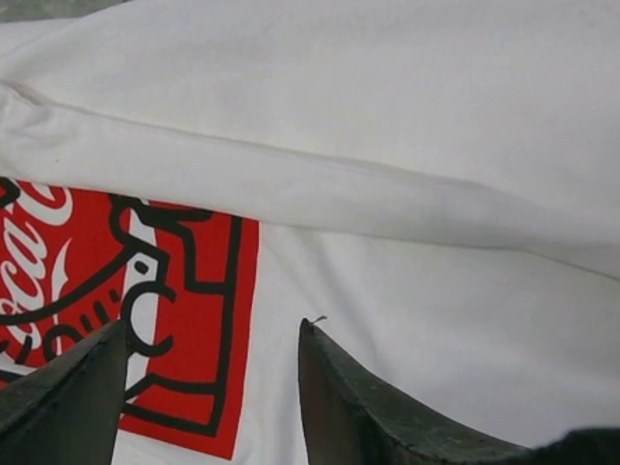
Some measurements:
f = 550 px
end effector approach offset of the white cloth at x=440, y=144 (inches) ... 5.2
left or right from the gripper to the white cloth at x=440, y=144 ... right
